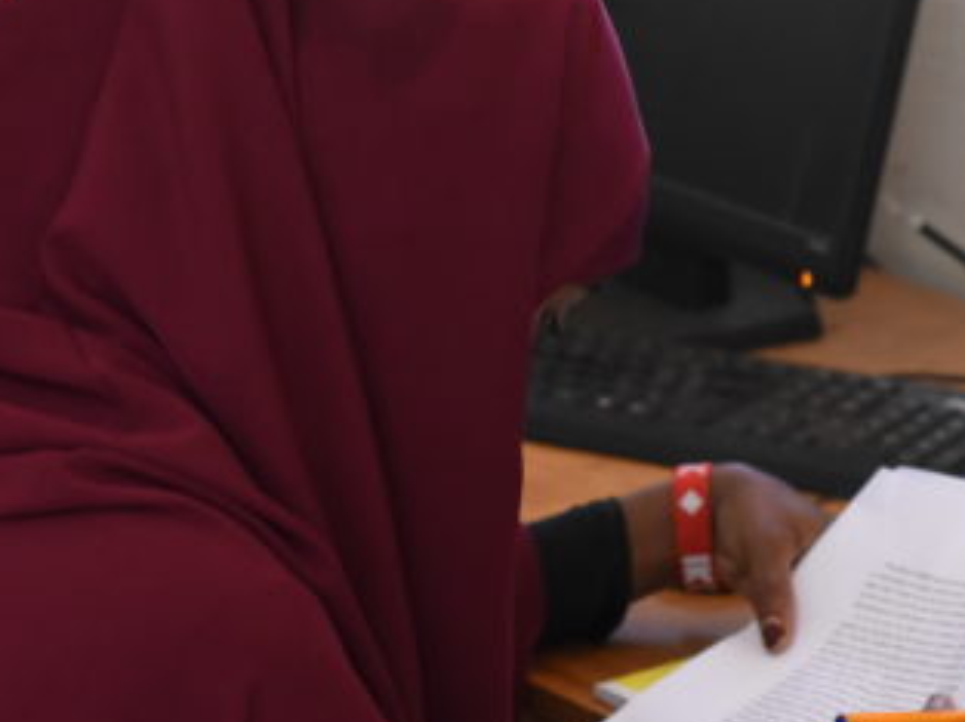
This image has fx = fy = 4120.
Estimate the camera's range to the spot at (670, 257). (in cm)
287.1 centimeters
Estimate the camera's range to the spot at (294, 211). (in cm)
186.5 centimeters
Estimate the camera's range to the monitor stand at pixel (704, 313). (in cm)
285.1 centimeters
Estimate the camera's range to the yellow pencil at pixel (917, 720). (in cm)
208.5 centimeters
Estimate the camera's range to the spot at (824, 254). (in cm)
268.6 centimeters
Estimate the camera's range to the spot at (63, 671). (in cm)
179.0 centimeters
